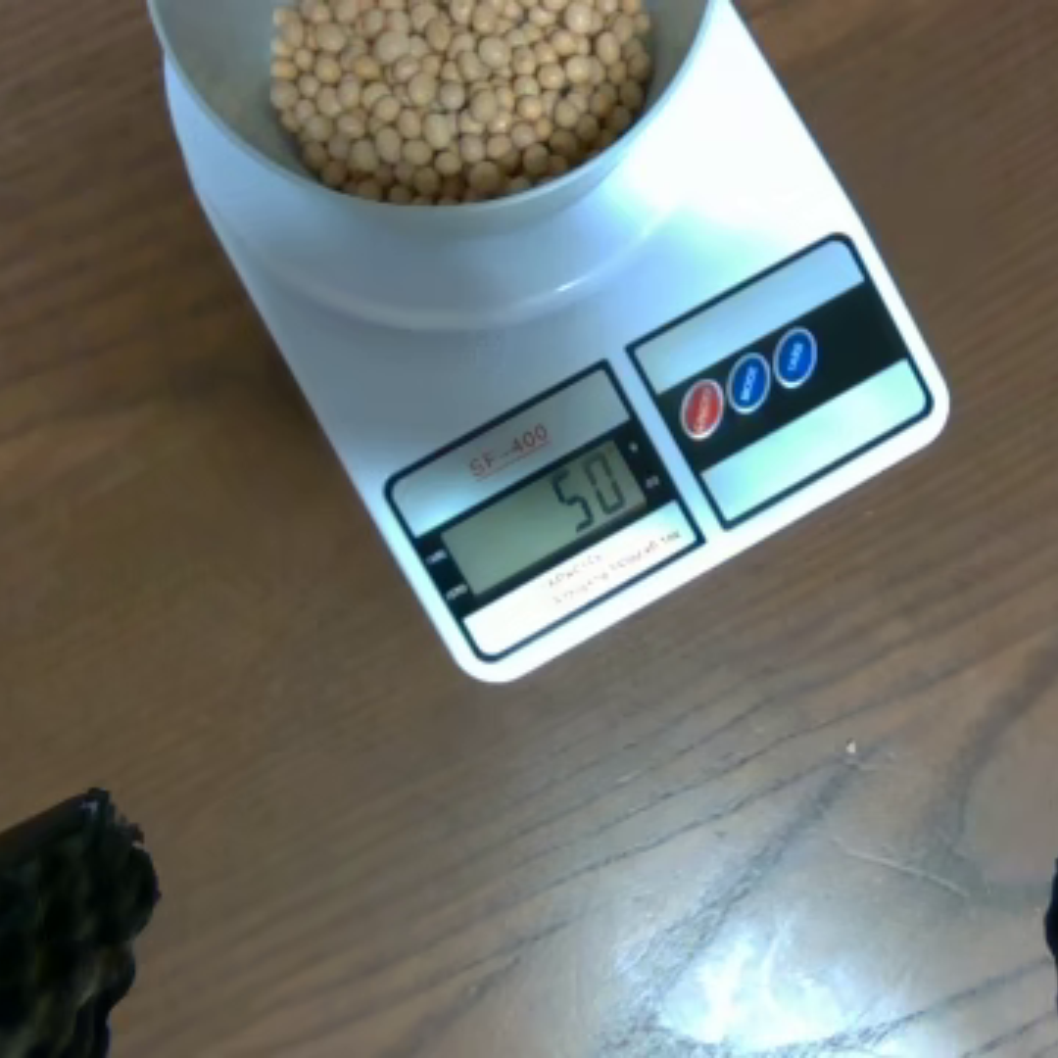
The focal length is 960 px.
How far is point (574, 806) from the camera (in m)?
0.26
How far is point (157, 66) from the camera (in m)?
0.27
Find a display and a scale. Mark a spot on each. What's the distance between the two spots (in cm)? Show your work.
Display: at (583, 498), depth ≈ 25.0 cm
Scale: at (609, 371), depth ≈ 25.0 cm
Gap across the image ≈ 3.4 cm
Depth gap = 25.0 - 25.0 = 0.0 cm
Distance = sqrt(gap across the image^2 + depth gap^2) = sqrt(3.4^2 + 0.0^2) = 3.4 cm
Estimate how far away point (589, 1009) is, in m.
0.26
